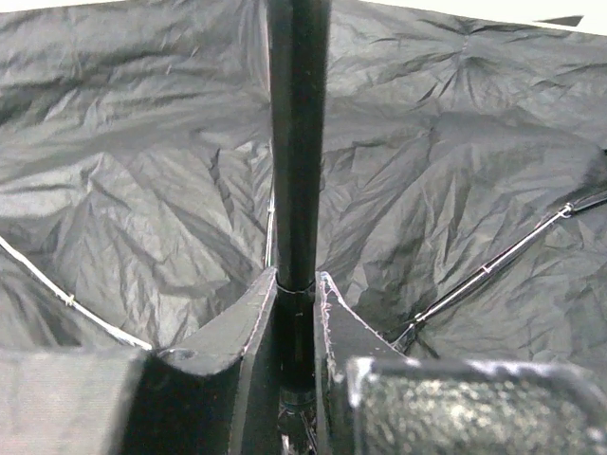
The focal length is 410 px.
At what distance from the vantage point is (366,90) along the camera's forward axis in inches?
16.18

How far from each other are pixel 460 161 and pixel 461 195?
3.4 cm

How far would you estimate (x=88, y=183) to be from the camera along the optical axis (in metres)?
0.326

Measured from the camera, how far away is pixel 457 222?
31.7 cm

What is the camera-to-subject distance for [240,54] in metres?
0.407

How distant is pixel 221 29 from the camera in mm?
409

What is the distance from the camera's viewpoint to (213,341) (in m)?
0.082

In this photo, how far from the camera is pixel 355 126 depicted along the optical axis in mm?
378

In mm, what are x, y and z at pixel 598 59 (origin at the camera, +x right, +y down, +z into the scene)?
(299, -170, 405)

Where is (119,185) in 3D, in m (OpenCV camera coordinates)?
(-0.143, -0.033, 0.323)

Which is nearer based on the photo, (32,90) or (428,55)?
(32,90)

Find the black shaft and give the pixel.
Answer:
(298, 142)

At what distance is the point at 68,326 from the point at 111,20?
0.927ft

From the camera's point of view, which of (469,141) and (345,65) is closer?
(469,141)

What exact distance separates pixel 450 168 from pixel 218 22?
268 millimetres

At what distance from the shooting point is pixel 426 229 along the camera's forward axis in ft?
1.023

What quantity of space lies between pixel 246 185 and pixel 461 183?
0.175 metres

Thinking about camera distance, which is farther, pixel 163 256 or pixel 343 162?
pixel 343 162
